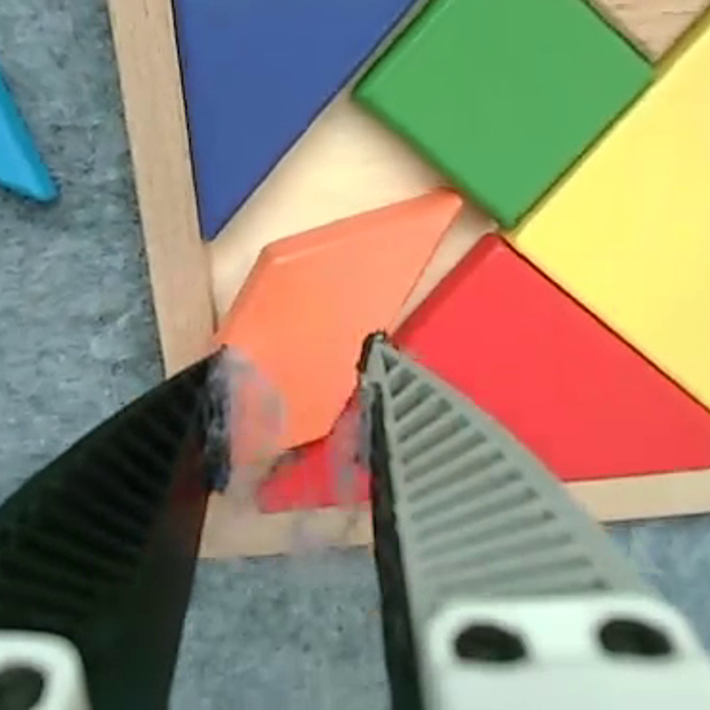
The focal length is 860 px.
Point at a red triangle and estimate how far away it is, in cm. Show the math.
Location: (495, 329)
Opposite edges: (440, 284), (666, 470)
Apparent size = √((666 - 440)² + (470 - 284)²) = 293 px
Actual size ≈ 5.6 cm
Distance = focal length · actual size / apparent size = 860 · 5.6 / 293 = 16.4 cm
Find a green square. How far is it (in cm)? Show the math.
Location: (508, 75)
Opposite edges: (426, 8), (580, 151)
Apparent size = √((580 - 426)² + (151 - 8)²) = 210 px
Actual size ≈ 3.5 cm
Distance = focal length · actual size / apparent size = 860 · 3.5 / 210 = 14.3 cm
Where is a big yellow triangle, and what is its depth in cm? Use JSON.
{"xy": [665, 231], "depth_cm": 14.9}
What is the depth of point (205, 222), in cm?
14.8
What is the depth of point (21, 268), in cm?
15.9
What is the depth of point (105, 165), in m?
0.154
